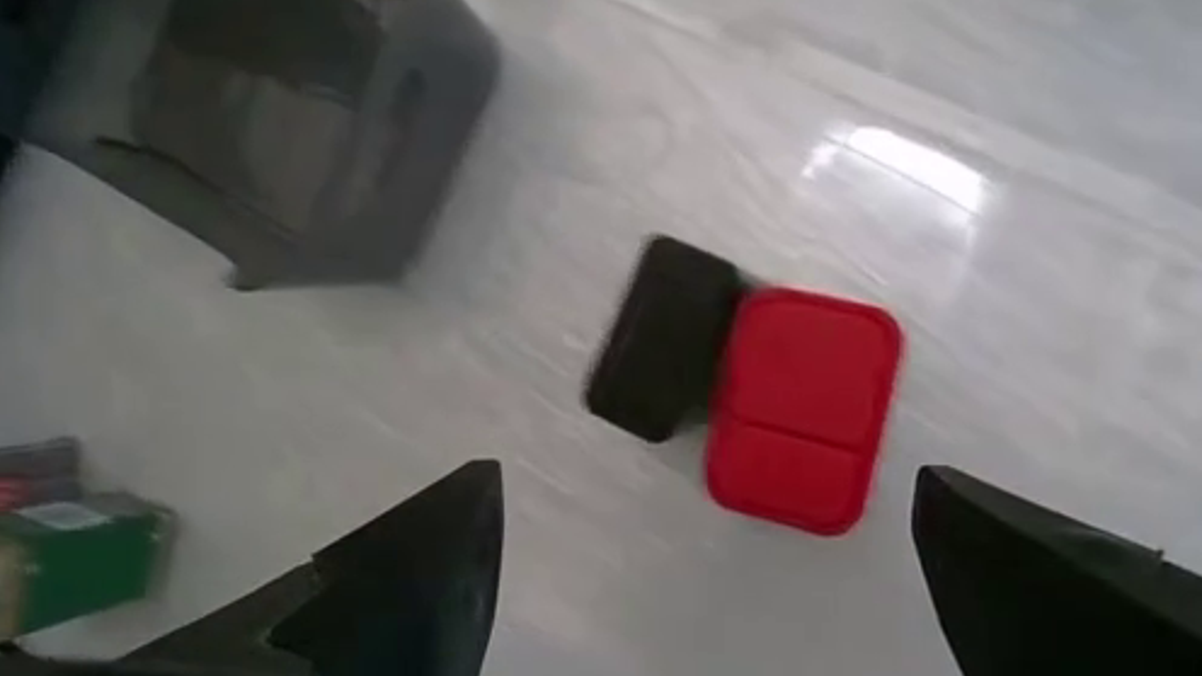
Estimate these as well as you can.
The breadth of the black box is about 33 millimeters.
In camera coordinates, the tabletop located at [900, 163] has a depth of 294 millimeters.
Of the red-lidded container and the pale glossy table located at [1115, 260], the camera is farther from the pale glossy table.
